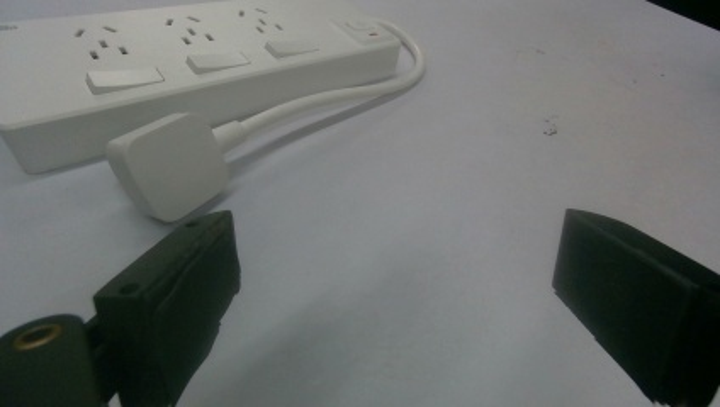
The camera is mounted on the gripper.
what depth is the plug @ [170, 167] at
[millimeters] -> roughly 140 millimeters
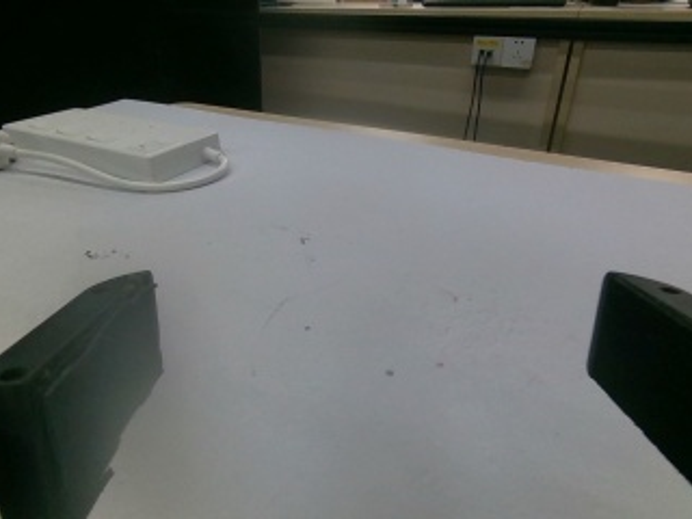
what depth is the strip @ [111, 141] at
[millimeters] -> roughly 397 millimeters
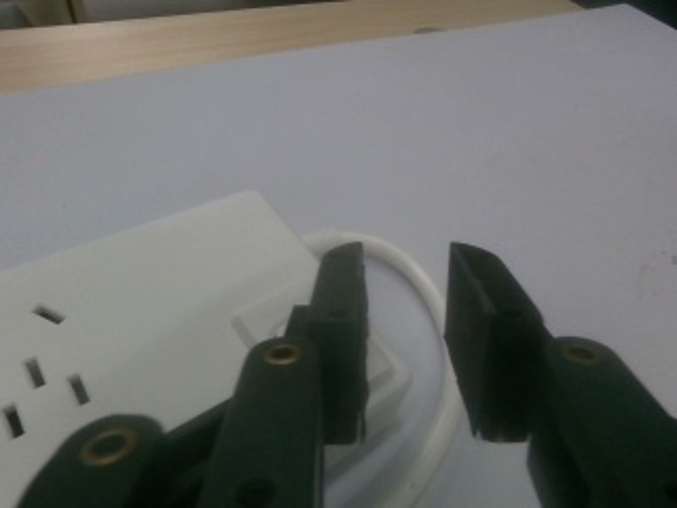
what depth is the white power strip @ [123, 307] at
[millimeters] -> roughly 123 millimeters
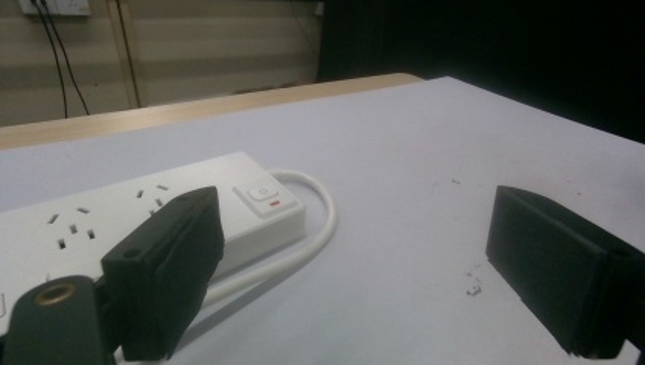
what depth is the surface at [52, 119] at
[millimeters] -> roughly 1156 millimeters
